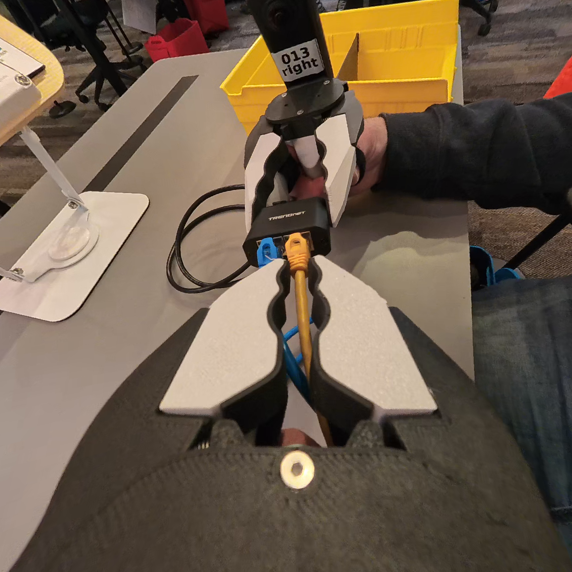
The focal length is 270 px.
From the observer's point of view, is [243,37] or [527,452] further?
[243,37]

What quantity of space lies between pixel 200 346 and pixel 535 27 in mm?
2886

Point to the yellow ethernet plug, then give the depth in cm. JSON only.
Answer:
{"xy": [298, 249], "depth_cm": 14.2}

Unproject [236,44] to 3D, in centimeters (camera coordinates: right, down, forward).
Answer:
(-46.1, -228.7, 254.9)

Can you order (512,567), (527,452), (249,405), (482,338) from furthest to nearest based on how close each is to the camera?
(482,338) → (527,452) → (249,405) → (512,567)

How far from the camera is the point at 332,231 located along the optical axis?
1.102 ft

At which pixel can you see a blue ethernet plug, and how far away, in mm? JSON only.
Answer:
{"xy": [265, 251], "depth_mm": 160}

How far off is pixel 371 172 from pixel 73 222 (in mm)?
461

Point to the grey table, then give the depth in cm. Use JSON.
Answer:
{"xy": [116, 361], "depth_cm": 31.3}

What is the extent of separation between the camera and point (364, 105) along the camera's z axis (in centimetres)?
32.4

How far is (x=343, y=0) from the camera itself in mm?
2356

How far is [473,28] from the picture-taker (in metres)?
1.827

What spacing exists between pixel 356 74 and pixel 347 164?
0.399 meters

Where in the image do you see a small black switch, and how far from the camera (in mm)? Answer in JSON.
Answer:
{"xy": [289, 228], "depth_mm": 165}

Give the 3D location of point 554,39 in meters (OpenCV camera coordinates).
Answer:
(1.672, -1.536, 1.575)

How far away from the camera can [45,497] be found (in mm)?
259

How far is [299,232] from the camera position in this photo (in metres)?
0.163

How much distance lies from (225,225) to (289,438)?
27.5 cm

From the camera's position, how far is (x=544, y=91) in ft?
4.488

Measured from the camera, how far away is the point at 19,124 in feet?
1.022

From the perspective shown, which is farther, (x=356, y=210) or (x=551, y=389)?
(x=356, y=210)

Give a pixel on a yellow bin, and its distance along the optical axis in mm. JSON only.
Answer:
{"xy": [395, 65], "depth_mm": 430}
